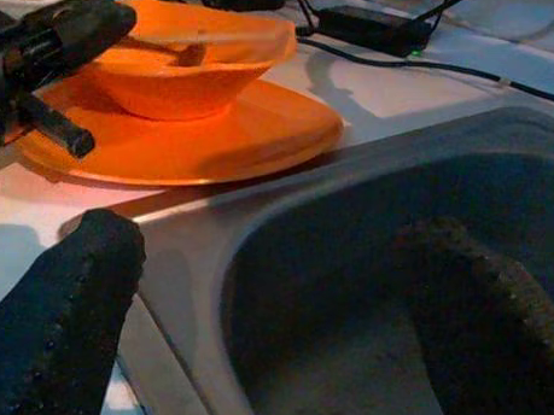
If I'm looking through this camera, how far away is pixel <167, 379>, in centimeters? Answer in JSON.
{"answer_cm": 18.1}
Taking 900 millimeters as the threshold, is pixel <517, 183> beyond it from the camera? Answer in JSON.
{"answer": false}
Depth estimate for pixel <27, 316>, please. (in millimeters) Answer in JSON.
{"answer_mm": 65}
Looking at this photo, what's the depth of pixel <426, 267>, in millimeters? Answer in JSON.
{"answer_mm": 92}
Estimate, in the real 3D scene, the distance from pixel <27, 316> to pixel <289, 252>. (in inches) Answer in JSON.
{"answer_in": 9.6}
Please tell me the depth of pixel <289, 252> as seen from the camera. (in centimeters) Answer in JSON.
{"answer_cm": 30.4}
